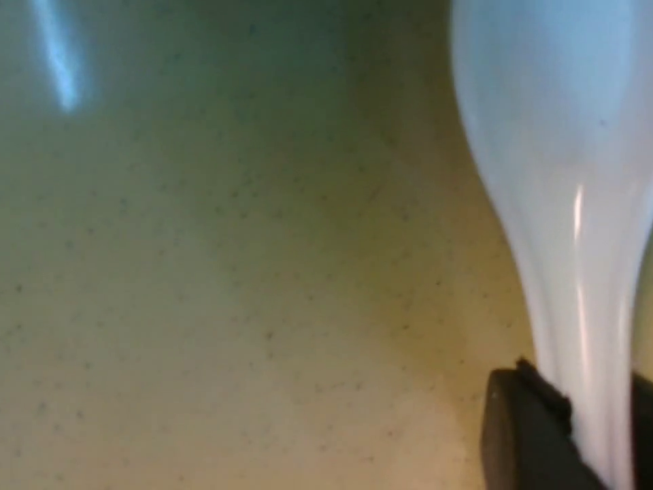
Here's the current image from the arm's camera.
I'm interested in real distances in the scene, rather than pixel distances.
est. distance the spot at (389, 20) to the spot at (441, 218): 4.3 cm
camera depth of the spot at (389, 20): 11.4 cm
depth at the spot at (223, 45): 12.0 cm
